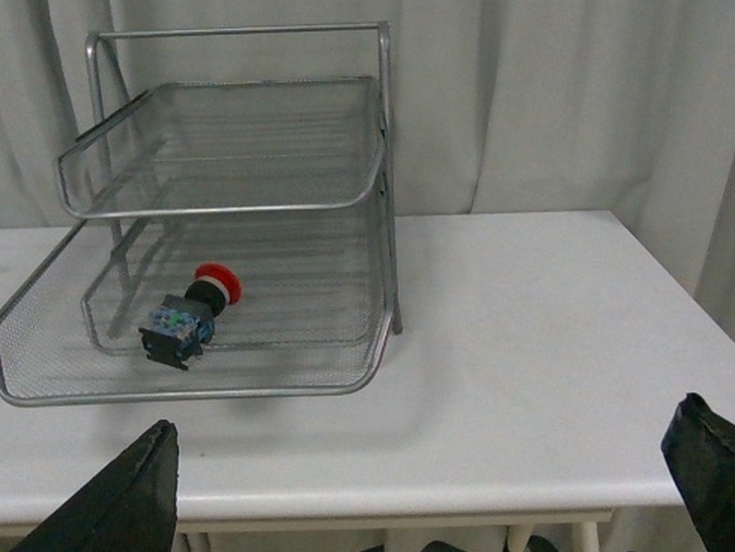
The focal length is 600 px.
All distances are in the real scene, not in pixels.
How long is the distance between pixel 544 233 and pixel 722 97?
23.1 cm

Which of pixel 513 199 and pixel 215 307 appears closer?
pixel 215 307

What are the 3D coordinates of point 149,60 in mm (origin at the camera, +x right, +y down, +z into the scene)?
(-233, -230, 636)

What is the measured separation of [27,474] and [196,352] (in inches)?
6.60

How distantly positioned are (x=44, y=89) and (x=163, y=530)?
704mm

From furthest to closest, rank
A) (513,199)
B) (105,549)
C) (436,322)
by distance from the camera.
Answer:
(513,199), (436,322), (105,549)

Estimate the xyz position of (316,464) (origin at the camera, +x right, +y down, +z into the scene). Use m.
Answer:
(-0.037, 0.135, 0.426)

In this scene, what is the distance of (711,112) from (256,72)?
498 mm

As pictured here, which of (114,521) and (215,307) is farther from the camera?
(215,307)

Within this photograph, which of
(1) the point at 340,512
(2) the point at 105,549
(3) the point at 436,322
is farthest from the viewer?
(3) the point at 436,322

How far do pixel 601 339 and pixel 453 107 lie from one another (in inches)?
12.34

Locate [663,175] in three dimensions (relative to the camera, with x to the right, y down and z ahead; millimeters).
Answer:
(349, -119, 715)

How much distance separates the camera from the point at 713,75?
0.645 metres

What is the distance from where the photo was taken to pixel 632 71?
675 mm

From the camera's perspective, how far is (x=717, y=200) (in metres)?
0.690

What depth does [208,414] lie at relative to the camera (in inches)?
18.35

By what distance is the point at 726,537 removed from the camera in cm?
8.7

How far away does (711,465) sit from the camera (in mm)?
89

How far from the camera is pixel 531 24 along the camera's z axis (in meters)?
0.643

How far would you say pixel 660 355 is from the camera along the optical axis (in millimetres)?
528

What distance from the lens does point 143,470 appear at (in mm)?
84

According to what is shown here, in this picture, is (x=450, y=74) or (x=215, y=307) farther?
(x=450, y=74)

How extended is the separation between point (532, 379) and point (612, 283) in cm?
19.3
